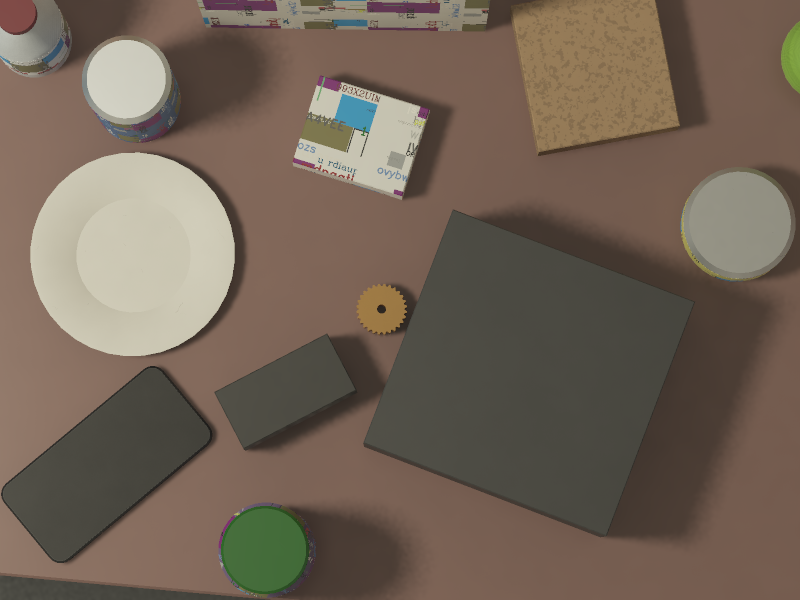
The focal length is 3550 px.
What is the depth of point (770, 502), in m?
2.699
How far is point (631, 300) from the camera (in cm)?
262.6
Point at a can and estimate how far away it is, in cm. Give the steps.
Position in the image: (738, 224)
Edge pixels: (701, 267), (775, 180)
Size in the image = √((775 - 701)² + (267 - 180)²) = 114 px
Physical size ≈ 8.7 cm
Depth = focal length × physical size / size in the image = 3550 × 8.7 / 114 = 270.9 cm
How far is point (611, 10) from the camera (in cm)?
269.7
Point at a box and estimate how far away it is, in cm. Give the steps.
Position in the image: (361, 137)
Edge pixels: (306, 120), (415, 154)
Size in the image = √((415 - 306)² + (154 - 120)²) = 114 px
Physical size ≈ 8.6 cm
Depth = focal length × physical size / size in the image = 3550 × 8.6 / 114 = 267.8 cm
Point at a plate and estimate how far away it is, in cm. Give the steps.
Position in the image: (132, 254)
Edge pixels: (60, 326), (204, 182)
Size in the image = √((204 - 60)² + (326 - 182)²) = 204 px
Physical size ≈ 15.5 cm
Depth = focal length × physical size / size in the image = 3550 × 15.5 / 204 = 269.7 cm
